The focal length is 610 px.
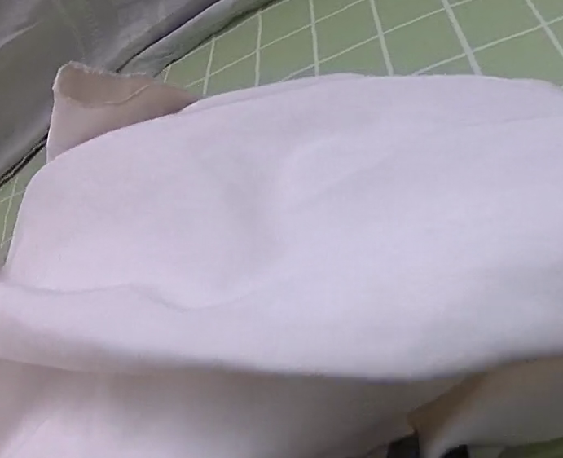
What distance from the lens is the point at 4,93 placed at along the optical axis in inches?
18.00

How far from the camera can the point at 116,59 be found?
1.483 ft

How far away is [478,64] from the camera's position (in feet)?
0.863

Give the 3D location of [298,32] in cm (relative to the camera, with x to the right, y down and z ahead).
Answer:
(0.6, -12.1, 36.8)

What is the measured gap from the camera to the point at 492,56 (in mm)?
262

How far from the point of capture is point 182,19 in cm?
43.5

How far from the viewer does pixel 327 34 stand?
0.348m

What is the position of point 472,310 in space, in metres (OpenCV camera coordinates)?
(0.027, 0.012, 0.085)

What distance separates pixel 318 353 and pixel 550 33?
0.228 m

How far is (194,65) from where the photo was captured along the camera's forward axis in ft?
1.382

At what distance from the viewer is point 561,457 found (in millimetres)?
141

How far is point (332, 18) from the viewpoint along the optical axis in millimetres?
356

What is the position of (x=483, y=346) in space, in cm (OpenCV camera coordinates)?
(2.8, 1.7, 8.3)
